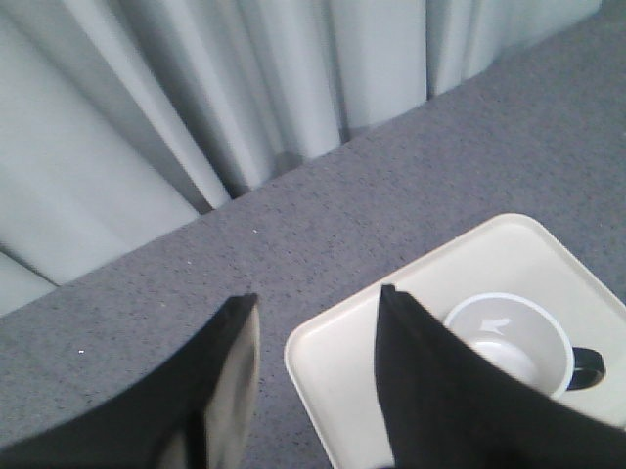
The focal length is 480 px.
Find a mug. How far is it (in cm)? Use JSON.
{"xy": [507, 327], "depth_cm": 41.5}
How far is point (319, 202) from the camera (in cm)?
59.2
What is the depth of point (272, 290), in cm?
53.1
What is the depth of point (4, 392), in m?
0.52
